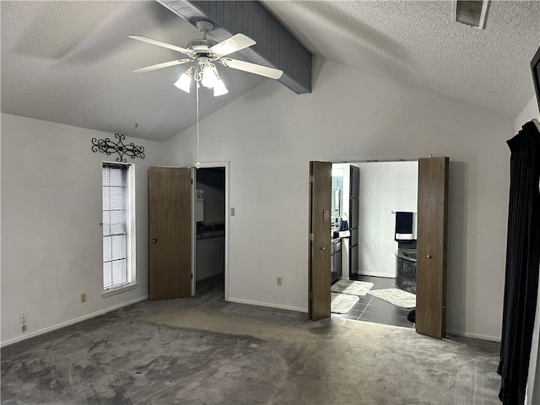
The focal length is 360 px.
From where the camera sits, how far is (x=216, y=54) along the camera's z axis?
259 cm

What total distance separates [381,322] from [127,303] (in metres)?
3.40

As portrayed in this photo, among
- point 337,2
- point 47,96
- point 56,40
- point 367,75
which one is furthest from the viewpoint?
point 367,75

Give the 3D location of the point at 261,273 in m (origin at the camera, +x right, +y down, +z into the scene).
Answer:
(-0.11, 1.00, 5.09)

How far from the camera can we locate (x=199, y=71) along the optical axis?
9.84 ft

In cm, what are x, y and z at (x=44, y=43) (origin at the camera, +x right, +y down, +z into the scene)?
(-180, -127, 290)

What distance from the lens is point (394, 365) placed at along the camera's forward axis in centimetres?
328

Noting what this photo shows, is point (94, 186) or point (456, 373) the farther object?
point (94, 186)

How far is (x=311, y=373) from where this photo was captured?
3145 millimetres

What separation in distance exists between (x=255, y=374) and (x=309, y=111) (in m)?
3.18

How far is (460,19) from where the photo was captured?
185cm

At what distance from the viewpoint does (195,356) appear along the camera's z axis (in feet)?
11.4

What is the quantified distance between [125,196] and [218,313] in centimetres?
212

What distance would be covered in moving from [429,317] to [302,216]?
6.22ft

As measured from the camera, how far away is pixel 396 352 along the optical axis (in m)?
3.56

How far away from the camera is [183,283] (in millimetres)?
5477

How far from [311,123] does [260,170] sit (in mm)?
947

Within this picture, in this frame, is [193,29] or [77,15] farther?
[193,29]

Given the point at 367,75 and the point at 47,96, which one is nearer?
the point at 47,96

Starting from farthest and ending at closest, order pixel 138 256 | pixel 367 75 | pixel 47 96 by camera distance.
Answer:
pixel 138 256, pixel 367 75, pixel 47 96

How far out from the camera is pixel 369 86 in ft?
14.5

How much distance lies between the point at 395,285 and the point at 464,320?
7.02 feet

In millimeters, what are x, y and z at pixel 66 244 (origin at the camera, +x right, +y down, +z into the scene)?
(-2373, 486, 4242)
